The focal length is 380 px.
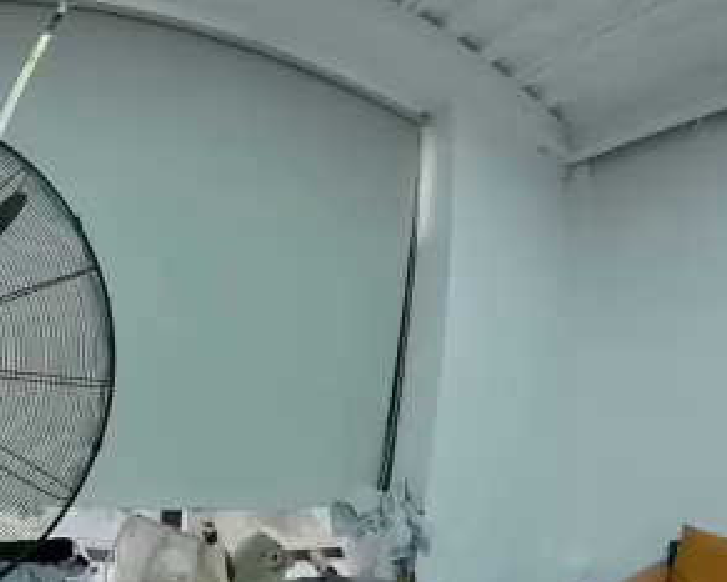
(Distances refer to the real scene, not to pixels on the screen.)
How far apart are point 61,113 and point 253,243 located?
0.896m

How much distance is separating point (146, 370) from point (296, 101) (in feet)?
4.395

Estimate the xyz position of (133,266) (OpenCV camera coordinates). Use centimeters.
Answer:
(-78.4, -11.9, 118.9)

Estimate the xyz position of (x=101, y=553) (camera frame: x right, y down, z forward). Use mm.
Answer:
(-909, 865, 897)

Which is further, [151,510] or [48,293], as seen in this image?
[151,510]

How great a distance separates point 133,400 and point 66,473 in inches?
27.44

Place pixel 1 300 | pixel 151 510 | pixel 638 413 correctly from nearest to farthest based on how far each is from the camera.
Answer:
pixel 1 300, pixel 151 510, pixel 638 413

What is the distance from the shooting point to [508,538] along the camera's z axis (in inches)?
61.73

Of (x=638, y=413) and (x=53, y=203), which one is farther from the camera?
(x=638, y=413)

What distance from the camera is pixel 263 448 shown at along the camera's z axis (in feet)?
4.267

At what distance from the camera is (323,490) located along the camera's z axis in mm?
1402

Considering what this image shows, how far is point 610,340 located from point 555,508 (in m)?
0.983

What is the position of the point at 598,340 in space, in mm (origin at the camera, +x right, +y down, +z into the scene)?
(1334, 225, 1998)

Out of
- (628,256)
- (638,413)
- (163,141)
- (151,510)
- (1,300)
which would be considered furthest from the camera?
(628,256)

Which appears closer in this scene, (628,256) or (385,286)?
(385,286)

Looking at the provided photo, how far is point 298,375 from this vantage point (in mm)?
1444

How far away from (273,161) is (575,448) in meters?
2.100

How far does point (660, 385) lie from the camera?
164.2 cm

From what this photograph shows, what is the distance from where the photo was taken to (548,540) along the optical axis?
171.5cm

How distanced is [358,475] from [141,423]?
3.073ft

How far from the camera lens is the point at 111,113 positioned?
124.8 cm

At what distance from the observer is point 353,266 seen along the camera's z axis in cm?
169.2

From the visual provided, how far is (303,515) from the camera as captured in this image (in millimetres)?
1503
